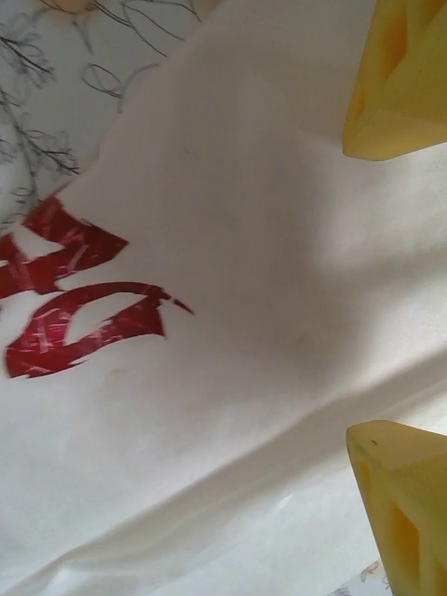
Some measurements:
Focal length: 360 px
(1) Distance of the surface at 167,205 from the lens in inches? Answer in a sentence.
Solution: That's 4in.
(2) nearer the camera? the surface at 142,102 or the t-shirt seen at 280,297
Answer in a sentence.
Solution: The surface at 142,102 is closer.
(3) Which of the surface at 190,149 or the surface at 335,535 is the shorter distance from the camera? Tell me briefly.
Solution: The surface at 190,149, I think.
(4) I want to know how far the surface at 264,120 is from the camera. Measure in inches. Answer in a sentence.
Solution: I'd say 4in.
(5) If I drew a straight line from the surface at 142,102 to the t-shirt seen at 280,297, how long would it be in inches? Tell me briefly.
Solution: Best guess: 3in.
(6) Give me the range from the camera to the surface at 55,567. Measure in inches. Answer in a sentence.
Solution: I'd say 6in.
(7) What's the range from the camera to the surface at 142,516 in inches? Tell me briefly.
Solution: Somewhere near 6in.
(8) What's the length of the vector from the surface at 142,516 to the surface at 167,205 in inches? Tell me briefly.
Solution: About 5in apart.
